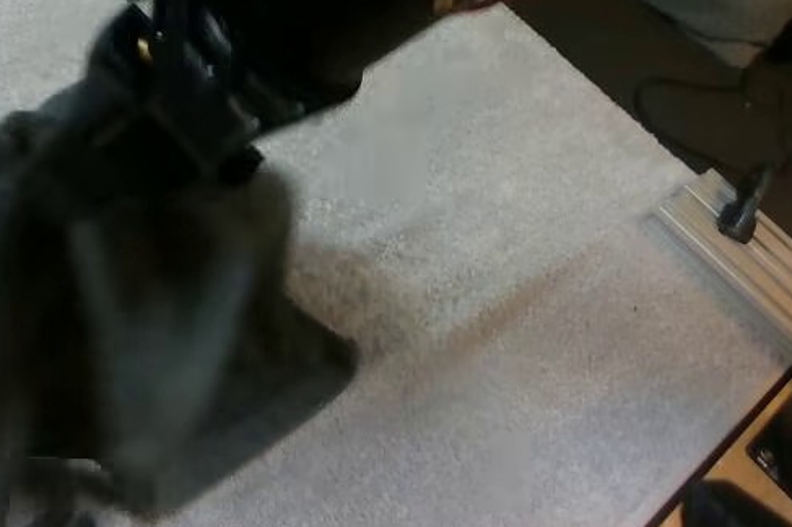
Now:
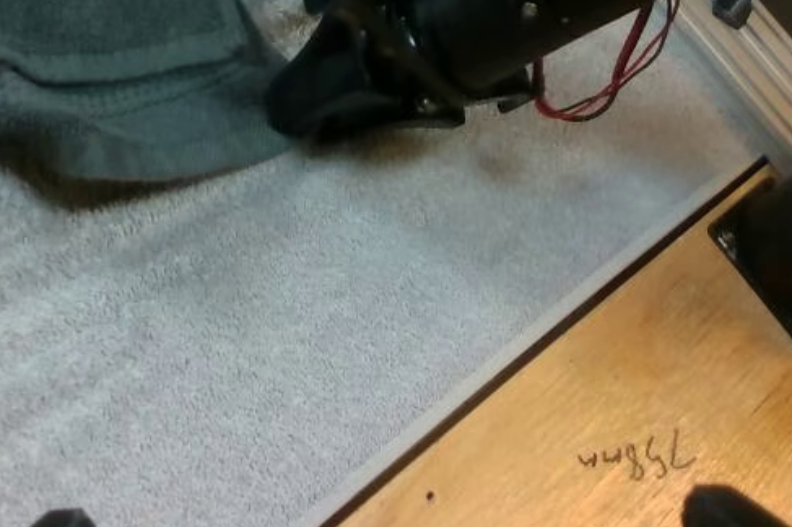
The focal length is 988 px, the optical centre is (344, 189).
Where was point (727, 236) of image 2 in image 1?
[766, 455]
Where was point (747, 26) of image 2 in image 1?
[754, 240]
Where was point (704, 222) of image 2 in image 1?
[741, 442]
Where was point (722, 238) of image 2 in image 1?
[762, 457]
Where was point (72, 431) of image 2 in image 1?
out of view
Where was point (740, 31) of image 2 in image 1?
[749, 245]
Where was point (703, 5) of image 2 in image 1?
[706, 223]
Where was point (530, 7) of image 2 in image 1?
moved
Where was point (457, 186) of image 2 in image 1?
[489, 428]
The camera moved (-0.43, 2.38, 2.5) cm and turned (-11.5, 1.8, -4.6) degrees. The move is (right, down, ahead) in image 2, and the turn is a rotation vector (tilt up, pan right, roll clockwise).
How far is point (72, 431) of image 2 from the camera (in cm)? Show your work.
Match in image 1: out of view, so can't triangulate
Depth ≈ 35.4 cm
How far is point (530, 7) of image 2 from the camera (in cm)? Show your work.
Match in image 1: it moved, so can't triangulate
Depth ≈ 35.9 cm
